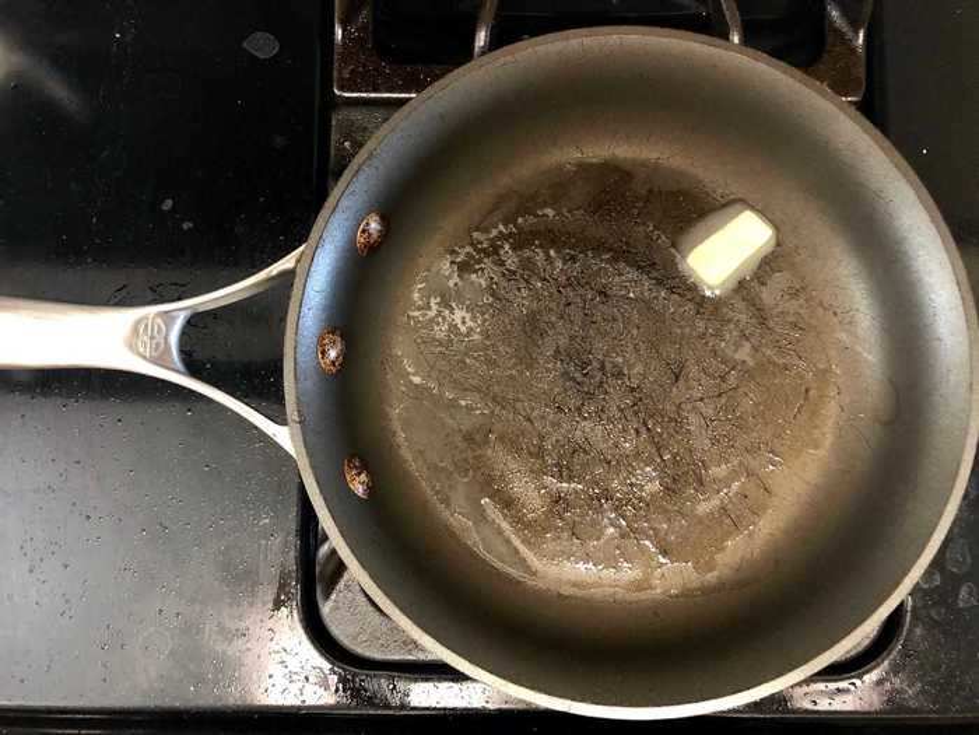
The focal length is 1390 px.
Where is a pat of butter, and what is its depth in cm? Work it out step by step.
Pixel: (726, 247)
Opposite edges: (688, 275), (764, 217)
Apparent size = sqrt((764 - 688)^2 + (275 - 217)^2) = 96 px
True size: about 3.6 cm
Distance = focal length * true size / apparent size = 1390 * 3.6 / 96 = 52.1 cm
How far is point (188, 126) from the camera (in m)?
0.540
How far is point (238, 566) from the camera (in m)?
0.514
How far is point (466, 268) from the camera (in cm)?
53.9
